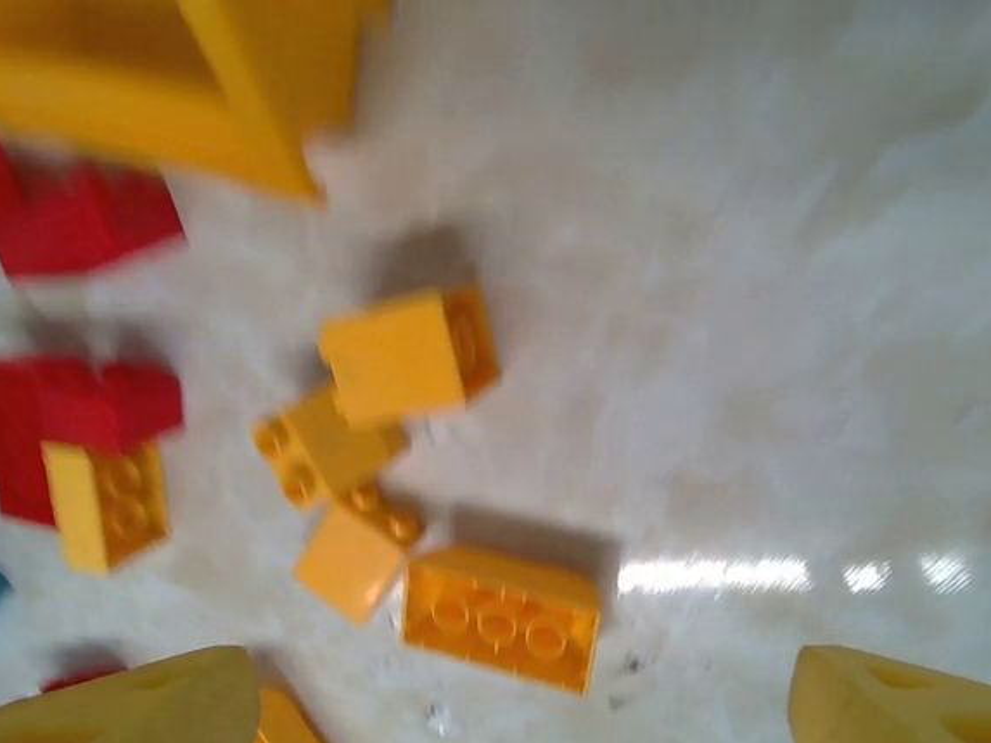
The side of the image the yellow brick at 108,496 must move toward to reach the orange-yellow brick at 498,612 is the right.
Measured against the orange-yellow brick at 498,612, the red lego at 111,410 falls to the left in the image.
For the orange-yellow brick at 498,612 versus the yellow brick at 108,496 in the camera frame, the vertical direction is down.
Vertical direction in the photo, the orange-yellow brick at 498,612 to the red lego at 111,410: up.
